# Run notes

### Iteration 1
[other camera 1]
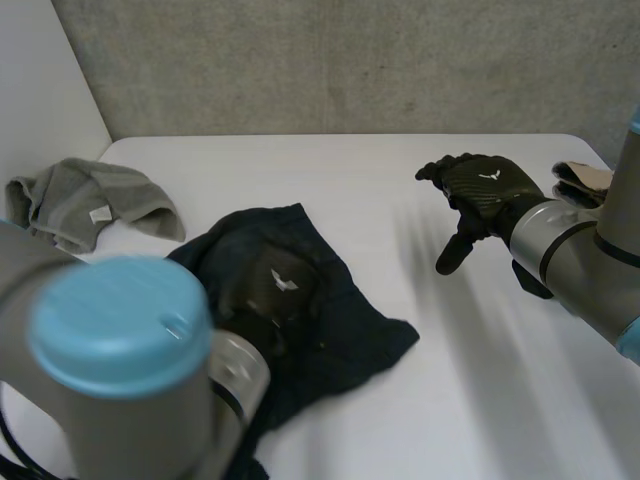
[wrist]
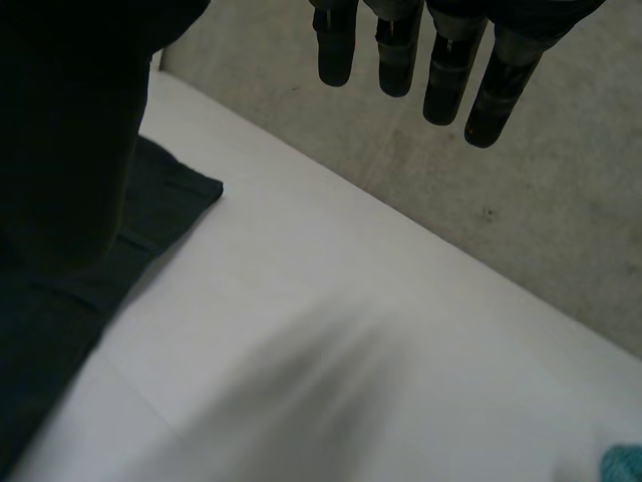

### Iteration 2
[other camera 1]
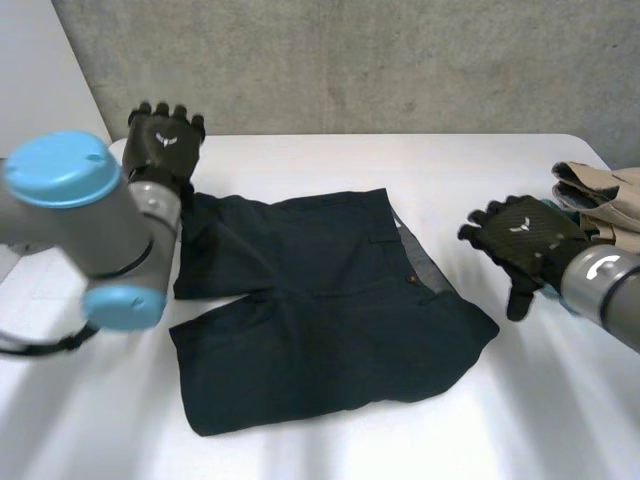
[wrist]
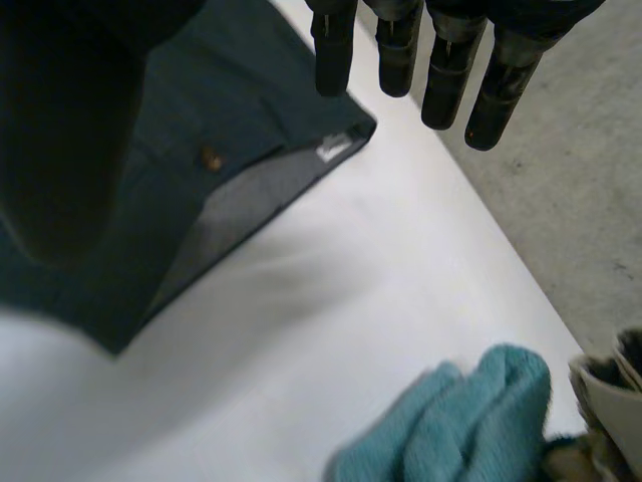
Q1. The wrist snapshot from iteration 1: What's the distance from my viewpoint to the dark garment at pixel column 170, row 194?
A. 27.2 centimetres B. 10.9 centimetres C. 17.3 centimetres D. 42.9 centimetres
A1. D.

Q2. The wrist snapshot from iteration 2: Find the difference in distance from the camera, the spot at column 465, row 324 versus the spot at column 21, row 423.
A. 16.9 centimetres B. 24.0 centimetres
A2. B.

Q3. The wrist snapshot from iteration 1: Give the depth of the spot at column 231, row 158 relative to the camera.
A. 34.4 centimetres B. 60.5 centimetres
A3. B.

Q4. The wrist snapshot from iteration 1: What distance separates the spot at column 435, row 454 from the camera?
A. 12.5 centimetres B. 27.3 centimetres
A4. B.

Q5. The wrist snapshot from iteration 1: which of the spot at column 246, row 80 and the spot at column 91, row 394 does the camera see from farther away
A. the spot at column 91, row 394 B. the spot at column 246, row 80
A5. B.

